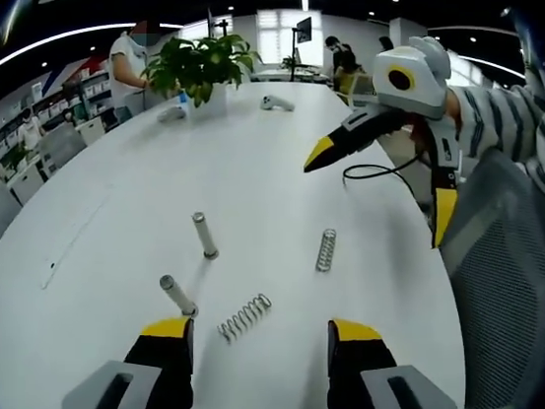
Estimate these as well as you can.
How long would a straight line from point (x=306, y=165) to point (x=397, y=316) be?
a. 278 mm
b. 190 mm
b
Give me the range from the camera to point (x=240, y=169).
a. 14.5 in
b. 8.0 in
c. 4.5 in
a
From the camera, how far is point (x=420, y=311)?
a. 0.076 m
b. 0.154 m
b
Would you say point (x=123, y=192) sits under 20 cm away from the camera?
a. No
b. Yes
a
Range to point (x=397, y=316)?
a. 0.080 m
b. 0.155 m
b
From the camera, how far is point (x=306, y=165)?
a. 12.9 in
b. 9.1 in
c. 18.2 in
b
